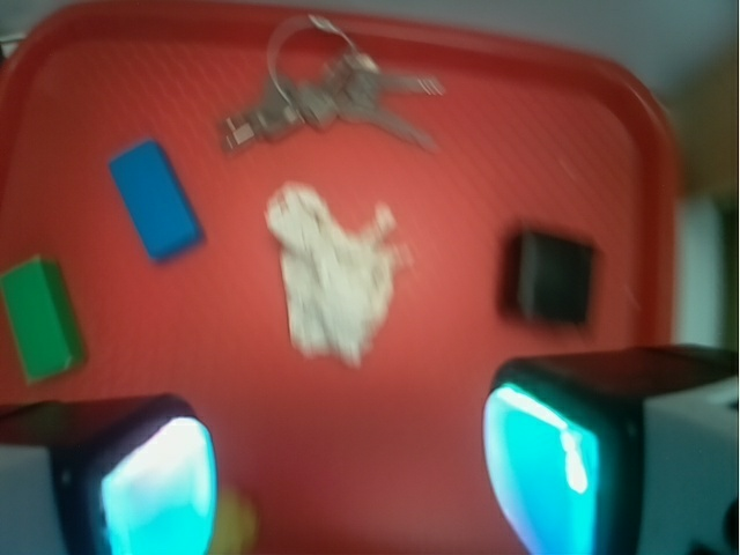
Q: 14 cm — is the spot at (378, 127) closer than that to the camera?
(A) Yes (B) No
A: B
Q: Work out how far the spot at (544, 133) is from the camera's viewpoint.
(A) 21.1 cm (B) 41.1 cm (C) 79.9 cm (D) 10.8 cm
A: A
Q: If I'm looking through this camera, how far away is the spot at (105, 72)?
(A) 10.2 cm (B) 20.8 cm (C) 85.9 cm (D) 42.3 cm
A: B
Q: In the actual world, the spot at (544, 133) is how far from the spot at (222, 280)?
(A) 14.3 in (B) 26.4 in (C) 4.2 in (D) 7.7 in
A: D
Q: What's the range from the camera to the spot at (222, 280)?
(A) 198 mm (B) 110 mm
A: A
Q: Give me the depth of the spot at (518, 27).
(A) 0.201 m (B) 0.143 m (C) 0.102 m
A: A
